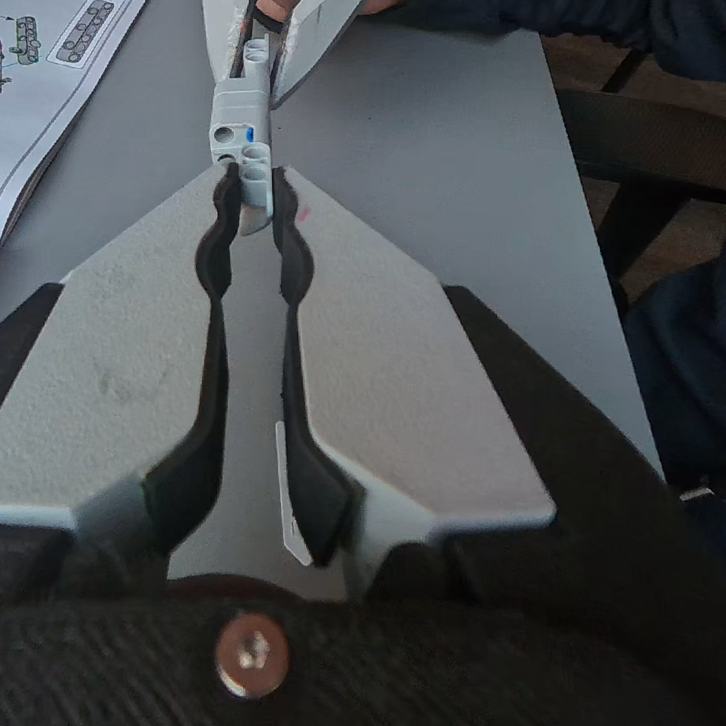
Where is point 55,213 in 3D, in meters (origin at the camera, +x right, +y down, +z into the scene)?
(-0.113, -0.055, 0.202)

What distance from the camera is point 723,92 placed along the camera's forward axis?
2.028 meters

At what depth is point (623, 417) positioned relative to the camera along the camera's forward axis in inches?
9.62

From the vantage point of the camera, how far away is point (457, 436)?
3.10 inches

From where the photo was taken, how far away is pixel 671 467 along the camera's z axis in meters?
0.339

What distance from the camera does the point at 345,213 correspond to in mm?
110

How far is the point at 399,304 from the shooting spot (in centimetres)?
9.4

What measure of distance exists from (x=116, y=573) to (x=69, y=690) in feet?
0.036

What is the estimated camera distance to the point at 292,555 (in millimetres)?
181

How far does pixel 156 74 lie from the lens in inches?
9.95

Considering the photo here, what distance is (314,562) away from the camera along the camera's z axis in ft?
0.555

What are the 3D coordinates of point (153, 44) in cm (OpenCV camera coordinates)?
(-10.3, -15.7, 26.2)

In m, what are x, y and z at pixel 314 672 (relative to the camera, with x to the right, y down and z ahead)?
(-0.005, 0.023, 0.056)
